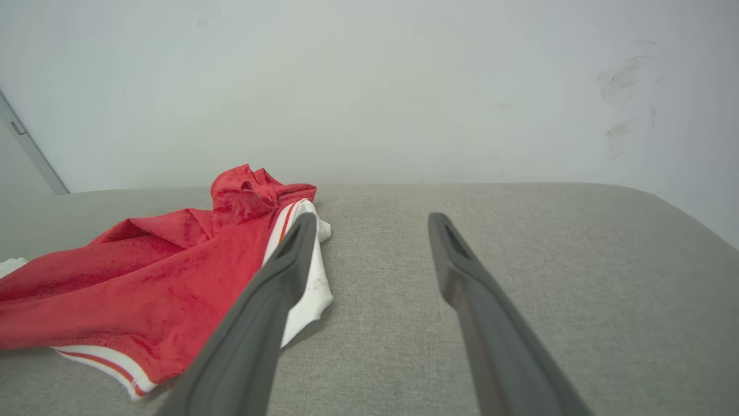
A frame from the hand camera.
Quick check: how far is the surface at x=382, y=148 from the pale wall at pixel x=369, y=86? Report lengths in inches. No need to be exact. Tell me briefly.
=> Close to 5 inches.
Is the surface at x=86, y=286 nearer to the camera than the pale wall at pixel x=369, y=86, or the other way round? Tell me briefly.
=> the surface at x=86, y=286
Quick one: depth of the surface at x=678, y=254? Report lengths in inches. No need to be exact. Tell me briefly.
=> I'd say 10 inches.
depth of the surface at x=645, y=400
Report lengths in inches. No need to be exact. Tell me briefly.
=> I'd estimate 6 inches.
